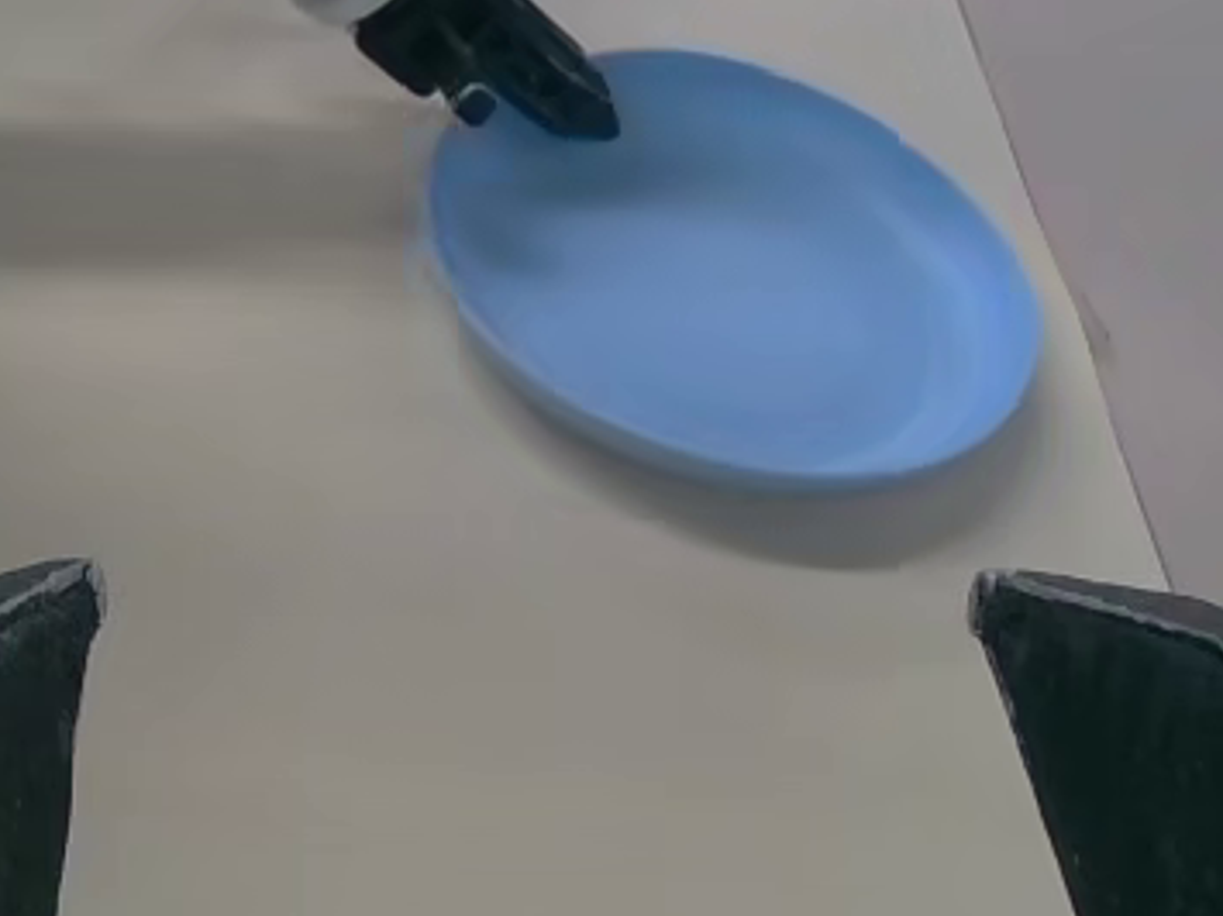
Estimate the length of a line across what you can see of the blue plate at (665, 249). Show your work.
Real size ≈ 19.2 cm
Endpoints: (436, 161), (1027, 388)
Size in the image = √((1027 − 436)² + (388 − 161)²) = 633 px
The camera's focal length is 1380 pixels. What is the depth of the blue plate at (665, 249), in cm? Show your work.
Depth = focal length × real size / size in the image = 1380 × 19.2 / 633 = 41.9 cm
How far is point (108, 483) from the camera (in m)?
0.353
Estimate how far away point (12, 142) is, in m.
0.423
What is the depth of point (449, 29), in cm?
41.9
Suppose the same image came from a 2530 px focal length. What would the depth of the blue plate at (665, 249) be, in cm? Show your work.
Depth = focal length × real size / size in the image = 2530 × 19.2 / 633 = 76.7 cm
